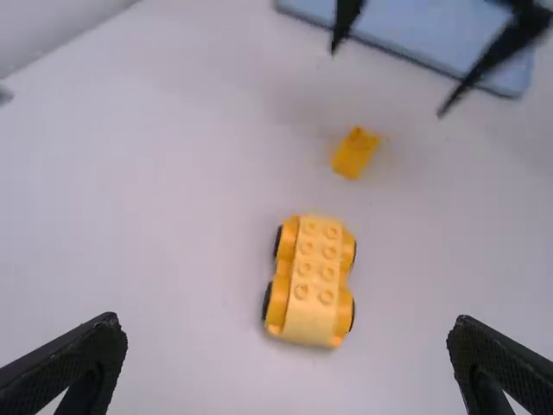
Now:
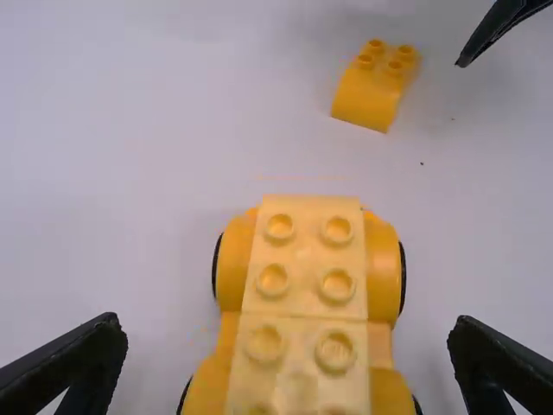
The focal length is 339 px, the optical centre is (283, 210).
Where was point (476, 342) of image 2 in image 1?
on the gripper
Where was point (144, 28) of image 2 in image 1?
[212, 78]
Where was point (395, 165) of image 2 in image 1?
[358, 200]
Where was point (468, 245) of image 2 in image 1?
[385, 246]
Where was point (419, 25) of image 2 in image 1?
[385, 111]
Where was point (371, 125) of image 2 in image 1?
[349, 176]
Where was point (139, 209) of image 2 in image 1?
[226, 206]
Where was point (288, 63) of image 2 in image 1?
[305, 125]
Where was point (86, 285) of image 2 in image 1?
[204, 242]
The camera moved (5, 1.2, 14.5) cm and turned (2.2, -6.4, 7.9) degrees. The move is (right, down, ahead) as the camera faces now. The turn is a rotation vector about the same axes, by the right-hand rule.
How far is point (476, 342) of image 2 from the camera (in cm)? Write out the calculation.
Same point in image 1: it moves with the camera, so can't triangulate
Depth by eye ~ 8.2 cm
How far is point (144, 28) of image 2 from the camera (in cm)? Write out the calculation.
Same point in image 1: (212, 78)
Lens distortion: small
Without the rotation = (212, 78) rotated by (-2.2, 6.4, -7.9) degrees = (235, 103)
Disparity in x = 235 - 144 = 91 px
Pixels from centre = 235 - 283 = -48 px
Depth = (focal length * move right - pixels from centre * move ahead) / disparity = (339 * 5 - (-48) * 14.5) / 91 = (1695 - (-696)) / 91 = 2391 / 91 = 26.3 cm
